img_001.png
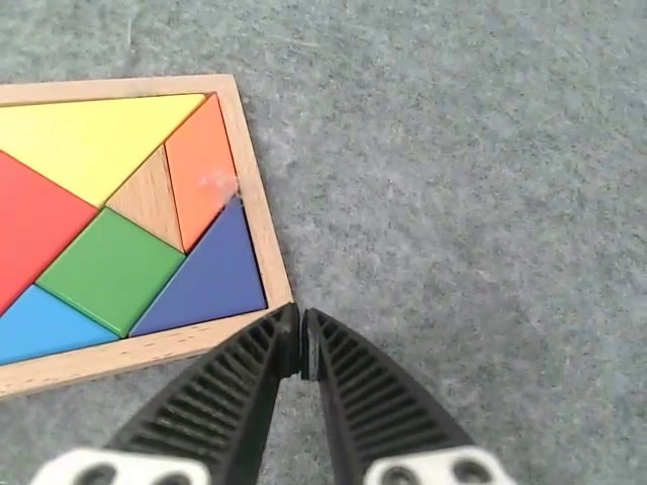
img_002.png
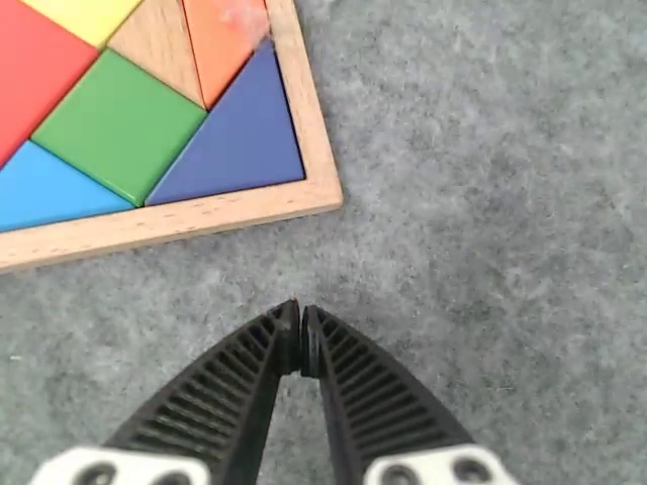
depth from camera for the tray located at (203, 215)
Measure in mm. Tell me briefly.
Roughly 138 mm.

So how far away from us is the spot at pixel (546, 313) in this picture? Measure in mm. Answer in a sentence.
It's roughly 155 mm from the lens.

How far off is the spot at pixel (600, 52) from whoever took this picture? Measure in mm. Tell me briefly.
About 181 mm from the camera.

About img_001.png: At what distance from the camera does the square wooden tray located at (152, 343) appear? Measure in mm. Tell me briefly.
Maybe 159 mm.

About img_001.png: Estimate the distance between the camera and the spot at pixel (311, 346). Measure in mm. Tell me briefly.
Around 115 mm.

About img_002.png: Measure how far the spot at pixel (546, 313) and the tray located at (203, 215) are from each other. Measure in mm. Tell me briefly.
Straight line: 117 mm.

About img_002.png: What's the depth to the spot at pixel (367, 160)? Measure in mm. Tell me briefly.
Looks like 157 mm.

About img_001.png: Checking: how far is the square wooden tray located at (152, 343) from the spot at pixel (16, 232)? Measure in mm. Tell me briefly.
Somewhere around 63 mm.

